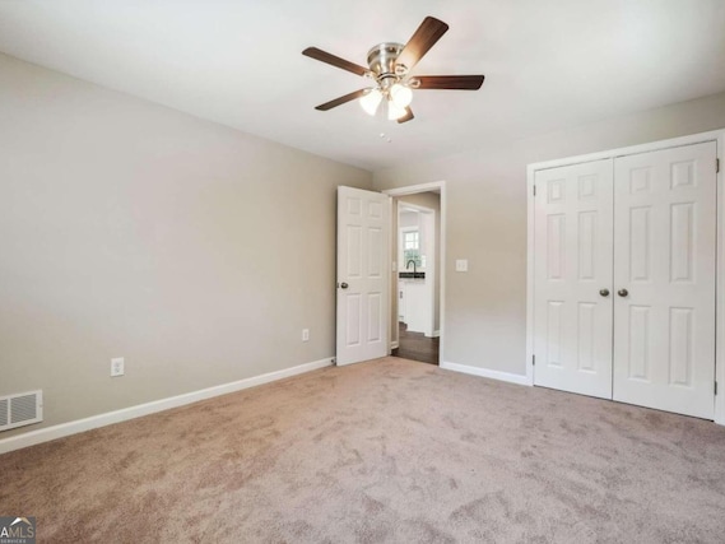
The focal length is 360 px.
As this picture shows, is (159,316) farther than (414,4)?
Yes

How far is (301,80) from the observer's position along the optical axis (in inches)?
93.2

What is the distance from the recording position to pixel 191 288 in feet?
9.48

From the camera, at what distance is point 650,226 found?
9.06 ft

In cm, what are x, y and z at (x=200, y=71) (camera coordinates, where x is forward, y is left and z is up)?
(227, 103, 127)

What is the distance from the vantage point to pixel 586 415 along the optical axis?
2647 mm

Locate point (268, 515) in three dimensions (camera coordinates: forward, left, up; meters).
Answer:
(1.56, 0.41, -1.06)

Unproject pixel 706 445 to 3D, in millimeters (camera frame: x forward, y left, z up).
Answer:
(2199, -2106, -1062)

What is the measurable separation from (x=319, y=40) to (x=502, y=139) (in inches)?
84.7

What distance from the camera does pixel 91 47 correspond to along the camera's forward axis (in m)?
2.02

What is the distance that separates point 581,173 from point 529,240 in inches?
27.1

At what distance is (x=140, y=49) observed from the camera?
6.68ft

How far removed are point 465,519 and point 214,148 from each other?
310 centimetres

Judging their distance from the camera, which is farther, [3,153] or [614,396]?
[614,396]

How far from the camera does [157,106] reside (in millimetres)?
2705

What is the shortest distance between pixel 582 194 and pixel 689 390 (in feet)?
5.49

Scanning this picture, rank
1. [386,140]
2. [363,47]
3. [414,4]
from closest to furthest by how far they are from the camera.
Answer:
[414,4] < [363,47] < [386,140]

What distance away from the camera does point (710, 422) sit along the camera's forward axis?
252 cm

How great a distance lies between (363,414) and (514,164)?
2.66 m

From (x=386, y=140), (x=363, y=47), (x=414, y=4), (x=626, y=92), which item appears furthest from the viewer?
(x=386, y=140)

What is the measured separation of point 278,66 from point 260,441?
2320 mm

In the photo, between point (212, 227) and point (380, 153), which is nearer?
point (212, 227)

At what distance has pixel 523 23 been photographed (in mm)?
1808
